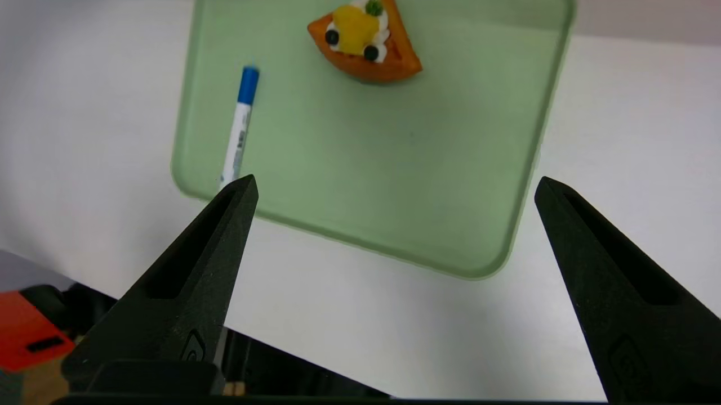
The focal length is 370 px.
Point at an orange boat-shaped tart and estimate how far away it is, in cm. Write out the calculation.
Position in the image: (359, 35)
Edges: (328, 60), (404, 29)
Size in the image = sqrt((404 - 328)**2 + (60 - 29)**2) = 82 px
Real size ~ 7.2 cm
Depth = focal length * real size / size in the image = 370 * 7.2 / 82 = 32.5 cm
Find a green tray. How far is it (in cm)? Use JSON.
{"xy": [389, 165], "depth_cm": 35.7}
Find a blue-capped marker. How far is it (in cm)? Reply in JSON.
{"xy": [249, 80], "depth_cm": 38.4}
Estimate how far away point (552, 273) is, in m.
0.318
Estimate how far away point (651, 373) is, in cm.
6.6
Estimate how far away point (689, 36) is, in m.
0.282
